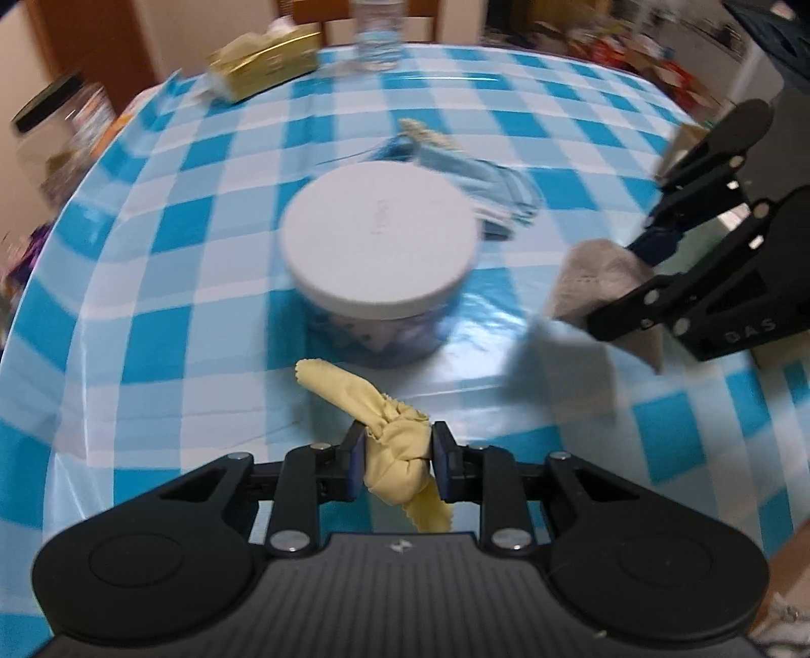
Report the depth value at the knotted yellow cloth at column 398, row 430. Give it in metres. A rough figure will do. Around 0.14 metres.
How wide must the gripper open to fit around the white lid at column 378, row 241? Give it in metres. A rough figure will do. Around 0.09 metres.
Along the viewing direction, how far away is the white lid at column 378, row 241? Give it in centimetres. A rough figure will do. Around 17 centimetres.
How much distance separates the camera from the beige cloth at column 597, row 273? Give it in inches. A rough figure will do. Around 6 inches.
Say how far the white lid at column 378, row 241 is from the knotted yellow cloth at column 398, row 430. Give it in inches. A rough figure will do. Around 3 inches.
